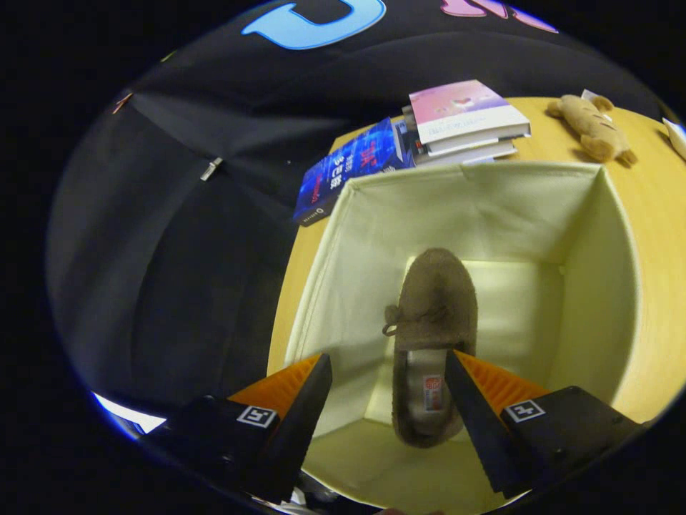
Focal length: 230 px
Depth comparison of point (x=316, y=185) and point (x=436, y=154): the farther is point (x=316, y=185).
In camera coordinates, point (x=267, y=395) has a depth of 0.093 metres.
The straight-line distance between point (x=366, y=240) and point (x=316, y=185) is 0.356 metres.
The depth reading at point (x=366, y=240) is 0.215 metres.
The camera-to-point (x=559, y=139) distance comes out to 0.221 metres.
